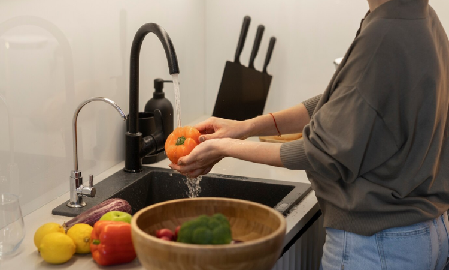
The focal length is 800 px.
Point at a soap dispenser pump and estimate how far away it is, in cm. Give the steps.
Location: (161, 105)
Edge pixels: (155, 78), (166, 139)
Apparent size = sqrt((166 - 155)^2 + (139 - 78)^2) = 62 px
True size ≈ 17.6 cm
Depth = focal length * true size / apparent size = 800 * 17.6 / 62 = 227.1 cm
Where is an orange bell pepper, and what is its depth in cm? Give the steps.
Location: (112, 243)
Edge pixels: (99, 221), (124, 263)
Apparent size = sqrt((124 - 99)^2 + (263 - 221)^2) = 49 px
True size ≈ 9.2 cm
Depth = focal length * true size / apparent size = 800 * 9.2 / 49 = 150.2 cm
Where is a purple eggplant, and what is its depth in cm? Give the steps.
Location: (99, 212)
Edge pixels: (62, 225), (127, 202)
Apparent size = sqrt((127 - 62)^2 + (225 - 202)^2) = 69 px
True size ≈ 14.5 cm
Depth = focal length * true size / apparent size = 800 * 14.5 / 69 = 168.1 cm
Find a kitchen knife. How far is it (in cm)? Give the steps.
Location: (256, 45)
Edge pixels: (250, 68), (261, 24)
Apparent size = sqrt((261 - 250)^2 + (68 - 24)^2) = 45 px
True size ≈ 14.9 cm
Depth = focal length * true size / apparent size = 800 * 14.9 / 45 = 264.9 cm
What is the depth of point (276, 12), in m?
2.734
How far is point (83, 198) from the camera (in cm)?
188.4
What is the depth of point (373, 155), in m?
1.511
